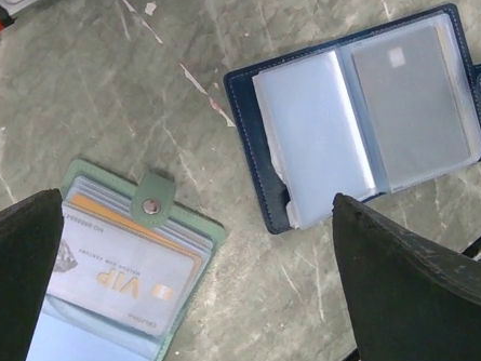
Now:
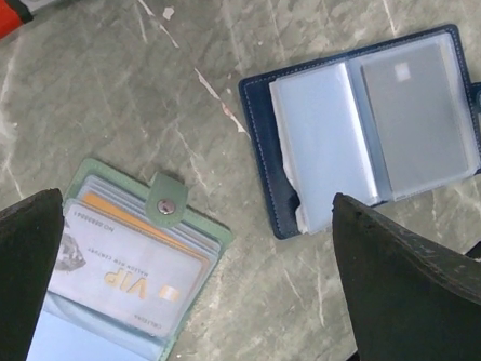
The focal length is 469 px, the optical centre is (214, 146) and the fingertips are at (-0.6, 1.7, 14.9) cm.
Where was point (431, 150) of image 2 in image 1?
[430, 138]
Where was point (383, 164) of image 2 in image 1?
[379, 155]
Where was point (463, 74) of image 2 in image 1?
[463, 56]
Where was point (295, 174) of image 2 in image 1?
[284, 168]
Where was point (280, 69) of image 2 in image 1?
[268, 60]
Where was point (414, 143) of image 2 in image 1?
[412, 131]
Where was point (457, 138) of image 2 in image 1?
[458, 124]
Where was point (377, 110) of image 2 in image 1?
[371, 99]
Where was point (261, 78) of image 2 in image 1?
[246, 71]
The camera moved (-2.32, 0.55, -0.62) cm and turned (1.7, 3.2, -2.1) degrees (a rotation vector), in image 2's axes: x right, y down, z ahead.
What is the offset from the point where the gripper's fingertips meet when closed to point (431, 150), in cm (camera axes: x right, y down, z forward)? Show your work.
Match in image 1: (430, 138)
Lens distortion: small
With the camera's turn undone = (430, 138) rotated by (-1.7, -3.2, 2.1) degrees = (399, 159)
Disparity in x = 399 - 431 = -32 px
Pixels from centre = 399 - 214 = 185 px
Depth = (focal length * move right - pixels from centre * move ahead) / disparity = (469 * (-2.32) - 185 * (-0.62)) / (-32) = (-1088.08 - (-114.7)) / (-32) = -973.38 / (-32) = 30.4 cm
Right of the camera = (x - centre x) * depth / focal length = (431 - 214) * 30.4 / 469 = 14.1 cm
Down from the camera = (y - centre y) * depth / focal length = (150 - 146) * 30.4 / 469 = 0.3 cm
Offset = (right, down, depth) - fingertips = (14.1, 0.3, 30.4) - (-0.6, 1.7, 14.9) = (14.7, -1.4, 15.5) cm
Between the fingers? no
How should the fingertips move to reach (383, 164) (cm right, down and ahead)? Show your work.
Match in image 1: (379, 155)
Lens distortion: small
With the camera's turn undone = (379, 155) rotated by (-1.7, -3.2, 2.1) degrees = (350, 174)
Disparity in x = 350 - 383 = -33 px
Pixels from centre = 350 - 214 = 136 px
Depth = (focal length * move right - pixels from centre * move ahead) / disparity = (469 * (-2.32) - 136 * (-0.62)) / (-33) = (-1088.08 - (-84.32)) / (-33) = -1003.76 / (-33) = 30.4 cm
Right of the camera = (x - centre x) * depth / focal length = (383 - 214) * 30.4 / 469 = 11.0 cm
Down from the camera = (y - centre y) * depth / focal length = (164 - 146) * 30.4 / 469 = 1.2 cm
Offset = (right, down, depth) - fingertips = (11.0, 1.2, 30.4) - (-0.6, 1.7, 14.9) = (11.6, -0.5, 15.5) cm
Between the fingers? no
